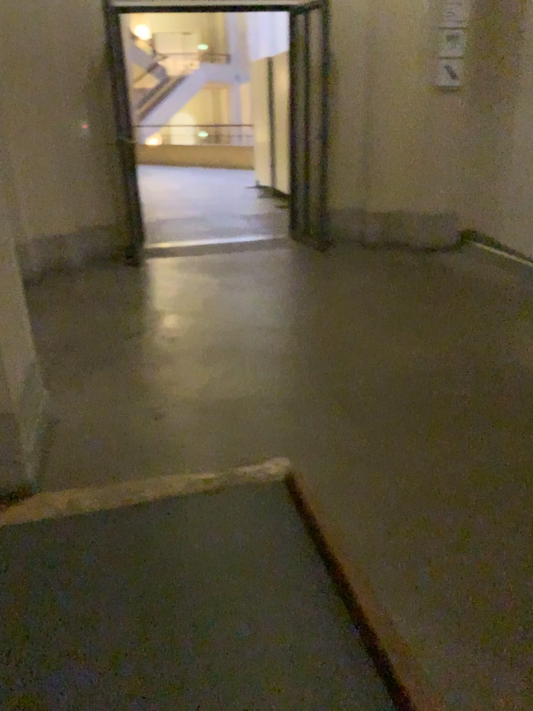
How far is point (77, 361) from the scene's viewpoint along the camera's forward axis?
10.9 ft

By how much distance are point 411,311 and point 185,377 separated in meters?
1.69

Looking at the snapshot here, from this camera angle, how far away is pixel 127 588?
1661 mm

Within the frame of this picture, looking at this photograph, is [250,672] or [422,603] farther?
[422,603]

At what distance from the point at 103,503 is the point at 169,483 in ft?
0.79

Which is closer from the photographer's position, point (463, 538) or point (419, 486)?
point (463, 538)

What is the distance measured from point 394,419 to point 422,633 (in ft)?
3.78

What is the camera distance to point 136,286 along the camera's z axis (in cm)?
472

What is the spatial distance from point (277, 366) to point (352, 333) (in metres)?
0.66

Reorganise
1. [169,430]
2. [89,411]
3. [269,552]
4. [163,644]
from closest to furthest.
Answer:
[163,644] → [269,552] → [169,430] → [89,411]

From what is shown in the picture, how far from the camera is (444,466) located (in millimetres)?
2285

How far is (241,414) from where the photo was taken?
274cm

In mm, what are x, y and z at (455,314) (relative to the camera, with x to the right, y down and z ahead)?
(1249, -223, 3920)

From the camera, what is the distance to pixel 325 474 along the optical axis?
226cm

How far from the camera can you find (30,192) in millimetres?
4914

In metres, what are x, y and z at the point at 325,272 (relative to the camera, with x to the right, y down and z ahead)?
(0.49, -0.63, 4.96)

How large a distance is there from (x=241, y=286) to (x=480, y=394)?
227 cm

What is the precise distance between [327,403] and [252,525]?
3.26ft

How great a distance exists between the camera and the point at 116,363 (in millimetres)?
3273

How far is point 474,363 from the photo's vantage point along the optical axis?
10.4 feet

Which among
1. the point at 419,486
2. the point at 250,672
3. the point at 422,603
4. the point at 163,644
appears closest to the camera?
the point at 250,672

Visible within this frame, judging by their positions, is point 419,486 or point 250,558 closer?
point 250,558

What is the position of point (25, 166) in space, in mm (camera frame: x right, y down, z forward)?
(-1931, -1454, 4789)
